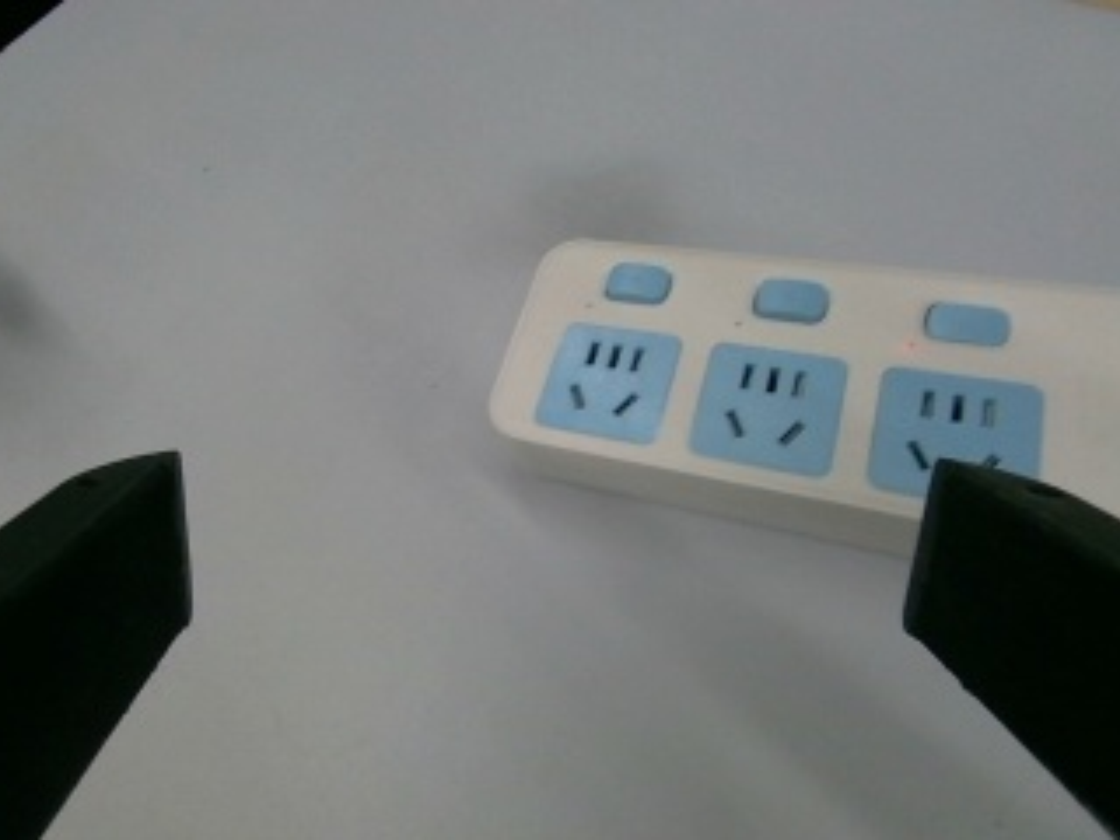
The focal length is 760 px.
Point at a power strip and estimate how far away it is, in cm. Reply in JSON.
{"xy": [743, 386], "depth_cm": 19.8}
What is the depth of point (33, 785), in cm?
6.5
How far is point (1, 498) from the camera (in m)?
0.295
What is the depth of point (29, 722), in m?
0.064
